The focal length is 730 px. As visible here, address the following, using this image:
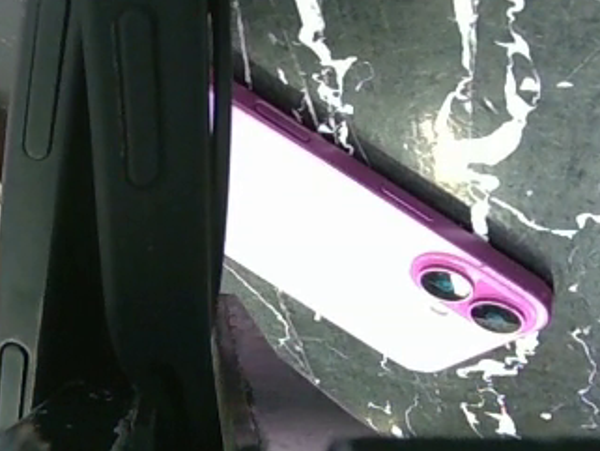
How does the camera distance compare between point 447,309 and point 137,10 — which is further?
point 447,309

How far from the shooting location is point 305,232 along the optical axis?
227 mm

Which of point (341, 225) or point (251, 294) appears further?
point (251, 294)

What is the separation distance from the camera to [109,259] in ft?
0.251

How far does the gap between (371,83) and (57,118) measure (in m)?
0.112

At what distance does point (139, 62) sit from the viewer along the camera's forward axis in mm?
69

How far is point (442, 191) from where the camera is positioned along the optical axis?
0.204 meters

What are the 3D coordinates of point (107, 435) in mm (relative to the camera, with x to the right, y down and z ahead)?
(-20, 22, 74)

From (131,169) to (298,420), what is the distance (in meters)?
0.033

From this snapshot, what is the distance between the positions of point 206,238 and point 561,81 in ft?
0.370

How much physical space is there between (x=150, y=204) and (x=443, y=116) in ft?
0.399

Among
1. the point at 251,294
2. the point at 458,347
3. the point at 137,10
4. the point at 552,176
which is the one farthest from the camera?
the point at 251,294

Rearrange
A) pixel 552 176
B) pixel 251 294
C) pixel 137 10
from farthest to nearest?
pixel 251 294 > pixel 552 176 > pixel 137 10

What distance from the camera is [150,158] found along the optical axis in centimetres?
7.3

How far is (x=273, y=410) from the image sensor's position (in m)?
0.084

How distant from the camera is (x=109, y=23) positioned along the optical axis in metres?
0.067

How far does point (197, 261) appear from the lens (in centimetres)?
7.8

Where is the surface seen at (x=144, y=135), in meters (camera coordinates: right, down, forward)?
(-0.016, -0.009, 0.072)

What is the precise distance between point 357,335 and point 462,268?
0.064 meters

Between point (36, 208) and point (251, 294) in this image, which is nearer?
point (36, 208)

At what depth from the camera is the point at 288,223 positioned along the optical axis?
0.746 ft

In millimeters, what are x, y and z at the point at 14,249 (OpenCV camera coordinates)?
(-35, 3, 87)

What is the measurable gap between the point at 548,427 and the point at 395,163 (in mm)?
134
